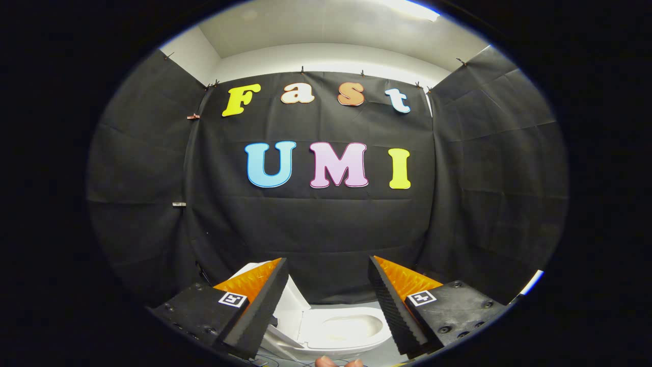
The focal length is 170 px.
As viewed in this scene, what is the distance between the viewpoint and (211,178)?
90.7 cm

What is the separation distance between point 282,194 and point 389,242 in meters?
0.775

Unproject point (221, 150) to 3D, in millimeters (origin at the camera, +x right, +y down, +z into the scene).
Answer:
(-735, -310, 932)

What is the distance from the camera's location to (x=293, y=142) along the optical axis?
0.984 m

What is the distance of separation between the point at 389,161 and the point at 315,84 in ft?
2.912

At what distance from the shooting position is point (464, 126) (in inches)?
31.45

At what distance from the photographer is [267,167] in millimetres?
951

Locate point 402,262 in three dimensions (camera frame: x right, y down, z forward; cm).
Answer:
(54.4, 62.2, 107.0)

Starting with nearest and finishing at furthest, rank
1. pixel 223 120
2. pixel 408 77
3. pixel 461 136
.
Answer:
pixel 461 136 → pixel 223 120 → pixel 408 77

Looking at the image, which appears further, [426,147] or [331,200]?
[426,147]

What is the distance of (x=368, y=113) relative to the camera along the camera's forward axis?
1.064 meters

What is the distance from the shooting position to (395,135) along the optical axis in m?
1.070

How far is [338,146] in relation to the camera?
101.9 centimetres

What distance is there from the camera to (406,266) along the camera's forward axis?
1088 mm

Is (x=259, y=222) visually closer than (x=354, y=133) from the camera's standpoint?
Yes

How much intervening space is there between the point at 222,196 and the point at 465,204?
155.8cm

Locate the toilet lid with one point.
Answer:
[290,300]

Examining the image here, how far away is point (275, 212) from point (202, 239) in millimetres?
648
